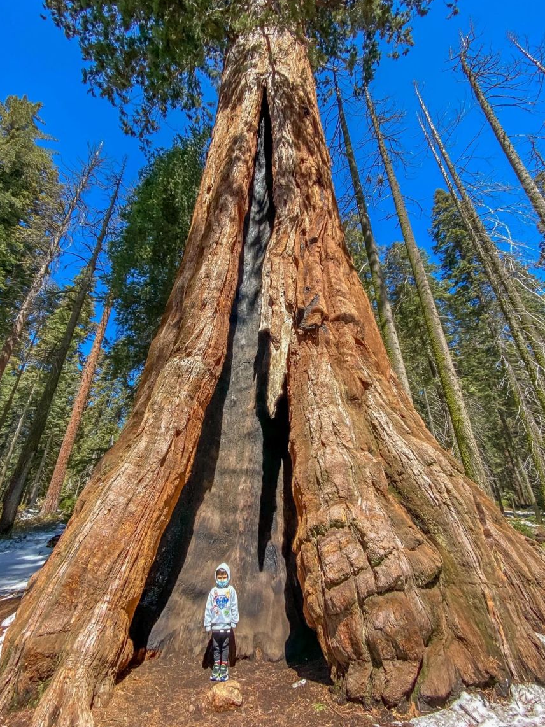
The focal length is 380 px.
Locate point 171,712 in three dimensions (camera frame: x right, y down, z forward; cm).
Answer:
(-78, 267, 289)

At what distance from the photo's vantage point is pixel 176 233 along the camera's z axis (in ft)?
36.1

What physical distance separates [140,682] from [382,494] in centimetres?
269

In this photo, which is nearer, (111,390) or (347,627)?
(347,627)

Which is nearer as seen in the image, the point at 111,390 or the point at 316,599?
the point at 316,599

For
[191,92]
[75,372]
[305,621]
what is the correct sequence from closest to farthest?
[305,621] → [191,92] → [75,372]

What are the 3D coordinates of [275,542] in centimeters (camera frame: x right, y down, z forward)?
(3, 208, 445)

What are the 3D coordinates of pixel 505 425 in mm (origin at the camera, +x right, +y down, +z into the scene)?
(13028, 3484, 21873)

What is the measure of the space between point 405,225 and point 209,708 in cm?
1042

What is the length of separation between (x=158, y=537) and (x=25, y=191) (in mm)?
18422

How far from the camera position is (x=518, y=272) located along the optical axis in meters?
8.60

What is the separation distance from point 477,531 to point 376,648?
1.40 metres

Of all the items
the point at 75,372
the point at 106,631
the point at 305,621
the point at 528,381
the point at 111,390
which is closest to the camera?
the point at 106,631

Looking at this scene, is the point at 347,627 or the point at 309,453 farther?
the point at 309,453

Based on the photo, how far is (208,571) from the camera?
4.25 metres

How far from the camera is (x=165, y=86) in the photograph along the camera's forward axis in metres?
7.88

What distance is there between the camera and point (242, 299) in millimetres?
6150

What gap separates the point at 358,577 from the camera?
3.10m

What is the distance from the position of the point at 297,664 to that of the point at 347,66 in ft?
34.7

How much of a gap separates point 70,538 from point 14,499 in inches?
446

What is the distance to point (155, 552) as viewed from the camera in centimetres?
352

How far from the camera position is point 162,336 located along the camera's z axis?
196 inches

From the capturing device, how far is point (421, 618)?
9.80ft
